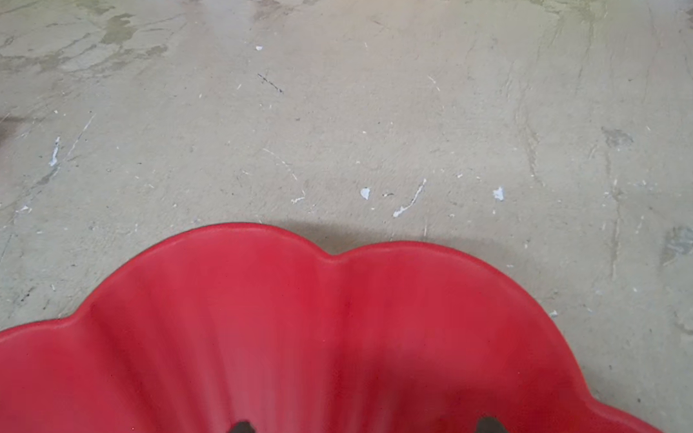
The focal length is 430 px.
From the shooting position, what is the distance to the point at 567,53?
30.3cm

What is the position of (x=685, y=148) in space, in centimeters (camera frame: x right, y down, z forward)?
(19.4, -3.7, 24.0)

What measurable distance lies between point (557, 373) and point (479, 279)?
3.4 centimetres

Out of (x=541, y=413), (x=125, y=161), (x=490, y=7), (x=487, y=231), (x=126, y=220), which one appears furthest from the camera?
(x=490, y=7)

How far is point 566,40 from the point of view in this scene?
31.3cm

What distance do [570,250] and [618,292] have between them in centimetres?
2.6

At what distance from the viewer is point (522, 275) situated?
20.0 centimetres

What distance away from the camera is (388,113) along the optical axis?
27.6 cm

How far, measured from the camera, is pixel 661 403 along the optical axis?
16.4 centimetres

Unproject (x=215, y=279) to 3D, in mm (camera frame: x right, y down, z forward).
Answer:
(-47, 21, 160)

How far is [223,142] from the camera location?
27.0 centimetres

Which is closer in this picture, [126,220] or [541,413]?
[541,413]

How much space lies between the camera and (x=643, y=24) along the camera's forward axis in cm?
32.0

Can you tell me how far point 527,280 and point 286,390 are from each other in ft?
0.38

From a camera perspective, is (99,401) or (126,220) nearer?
(99,401)

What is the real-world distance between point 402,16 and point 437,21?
30 millimetres

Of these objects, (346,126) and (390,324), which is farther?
(346,126)

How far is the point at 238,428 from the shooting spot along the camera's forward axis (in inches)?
3.62

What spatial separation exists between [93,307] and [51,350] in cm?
1.6

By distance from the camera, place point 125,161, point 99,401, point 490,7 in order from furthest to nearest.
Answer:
point 490,7
point 125,161
point 99,401

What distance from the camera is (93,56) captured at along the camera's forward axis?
13.42 inches

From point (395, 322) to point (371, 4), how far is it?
29.3cm

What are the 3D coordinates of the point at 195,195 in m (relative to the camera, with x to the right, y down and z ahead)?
(-0.083, -0.012, 0.245)
